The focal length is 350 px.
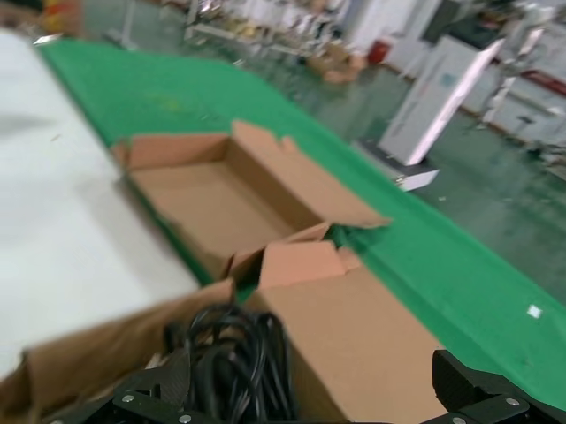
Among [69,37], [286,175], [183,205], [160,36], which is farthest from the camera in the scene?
[160,36]

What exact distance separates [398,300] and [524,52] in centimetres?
244.2

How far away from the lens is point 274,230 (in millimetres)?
520

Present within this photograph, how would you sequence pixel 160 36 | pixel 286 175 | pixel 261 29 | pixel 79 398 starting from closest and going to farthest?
pixel 79 398 → pixel 286 175 → pixel 160 36 → pixel 261 29

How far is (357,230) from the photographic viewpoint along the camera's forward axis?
1.963ft

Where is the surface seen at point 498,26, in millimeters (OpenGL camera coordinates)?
(1324, 1163, -2125)

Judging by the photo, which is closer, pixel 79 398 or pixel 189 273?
pixel 79 398

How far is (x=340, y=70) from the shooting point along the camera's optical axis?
205.23 inches

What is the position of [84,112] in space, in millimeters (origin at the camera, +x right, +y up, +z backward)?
(-336, 171, -576)

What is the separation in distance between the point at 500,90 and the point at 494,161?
261.0cm

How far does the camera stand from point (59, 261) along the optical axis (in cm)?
35.2

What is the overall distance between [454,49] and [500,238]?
160.7 cm

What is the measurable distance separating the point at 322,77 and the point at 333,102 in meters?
1.021

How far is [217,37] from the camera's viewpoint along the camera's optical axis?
469.1 centimetres

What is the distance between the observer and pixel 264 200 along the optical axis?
22.22 inches

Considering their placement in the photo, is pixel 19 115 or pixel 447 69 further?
pixel 447 69

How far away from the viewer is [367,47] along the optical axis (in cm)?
638.4

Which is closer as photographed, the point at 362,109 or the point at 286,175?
the point at 286,175

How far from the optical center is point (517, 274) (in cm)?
68.1

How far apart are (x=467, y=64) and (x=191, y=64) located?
187.8 cm

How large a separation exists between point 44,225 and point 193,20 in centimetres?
489.3

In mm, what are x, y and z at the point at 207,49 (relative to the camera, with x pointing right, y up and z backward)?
(-933, 1990, -4148)

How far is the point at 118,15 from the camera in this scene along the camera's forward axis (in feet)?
13.046
